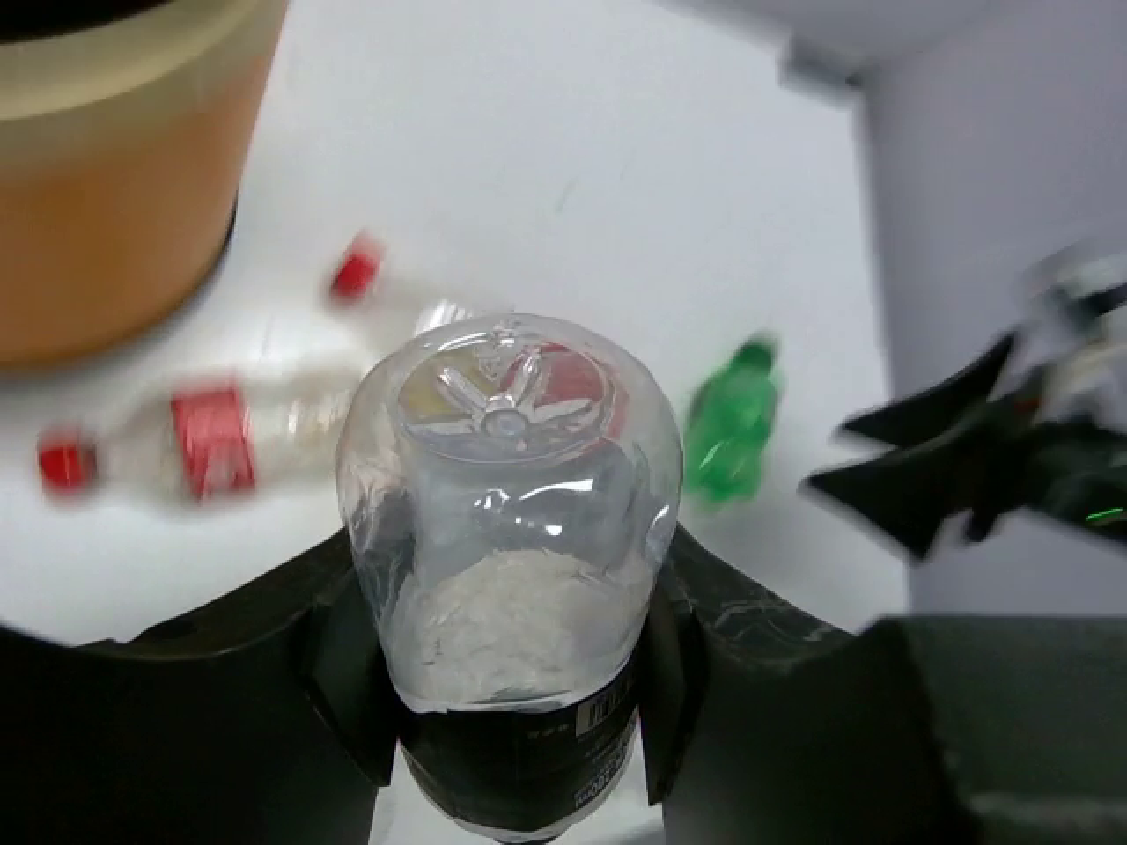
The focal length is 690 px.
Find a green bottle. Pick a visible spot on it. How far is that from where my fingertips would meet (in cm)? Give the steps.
Where the fingertips would meet: pixel (525, 507), depth ≈ 14.9 cm
Green bottle: pixel (736, 400), depth ≈ 52.1 cm
Ahead = object depth - fingertip depth = 52.1 - 14.9 = 37.2 cm
Right of the fingertips ≈ 14.6 cm
Down from the fingertips ≈ -3.8 cm
Total distance = √(ahead² + right² + down²) = √(37.2² + 14.6² + (-3.8)²) = 40.1 cm
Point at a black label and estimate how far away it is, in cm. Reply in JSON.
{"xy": [499, 770], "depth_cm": 10.1}
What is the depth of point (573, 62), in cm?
52.3
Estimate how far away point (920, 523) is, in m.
0.369
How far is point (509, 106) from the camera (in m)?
0.491
